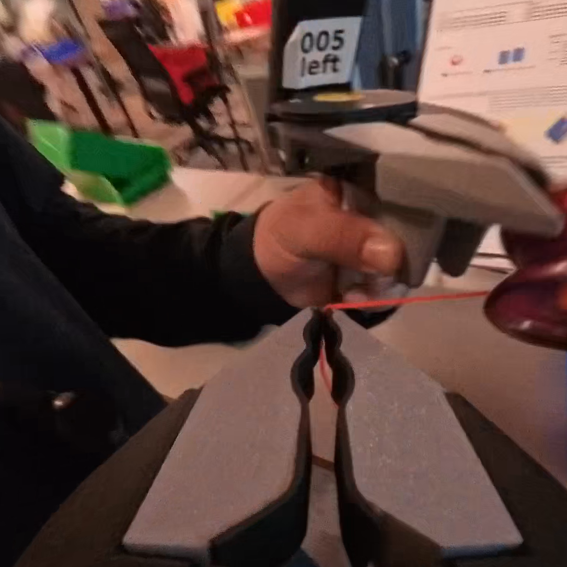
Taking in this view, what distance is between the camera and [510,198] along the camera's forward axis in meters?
0.127

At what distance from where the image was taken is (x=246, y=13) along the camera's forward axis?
328.5cm

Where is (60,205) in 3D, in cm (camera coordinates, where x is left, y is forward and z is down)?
(18.2, 38.8, -5.8)

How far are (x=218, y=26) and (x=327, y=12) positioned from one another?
108.20 inches

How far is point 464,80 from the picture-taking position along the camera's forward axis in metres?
0.734

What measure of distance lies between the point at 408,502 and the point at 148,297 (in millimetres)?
299

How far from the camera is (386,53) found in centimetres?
105.0

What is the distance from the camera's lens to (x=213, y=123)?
3.511 m

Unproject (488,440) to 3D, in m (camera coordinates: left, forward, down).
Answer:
(-0.041, 0.075, 0.031)

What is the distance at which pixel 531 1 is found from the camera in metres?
0.699

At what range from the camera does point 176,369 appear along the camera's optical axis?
0.757m

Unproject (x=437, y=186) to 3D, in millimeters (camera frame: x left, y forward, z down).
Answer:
(-51, 141, -30)

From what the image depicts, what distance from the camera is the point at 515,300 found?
5.18 inches

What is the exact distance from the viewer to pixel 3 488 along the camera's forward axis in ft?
0.566

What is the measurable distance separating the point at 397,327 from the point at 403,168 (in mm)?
598
